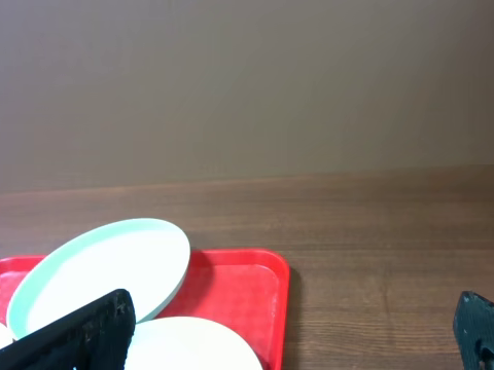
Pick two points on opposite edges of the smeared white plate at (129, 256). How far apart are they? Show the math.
Real span ~ 18.4 cm
Edge pixels: (18, 286), (188, 263)
Apparent span = sqrt((188 - 18)**2 + (286 - 263)**2) = 172 px
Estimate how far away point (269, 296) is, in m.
0.350
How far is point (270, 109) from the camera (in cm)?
57.5
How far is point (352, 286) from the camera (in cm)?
35.7
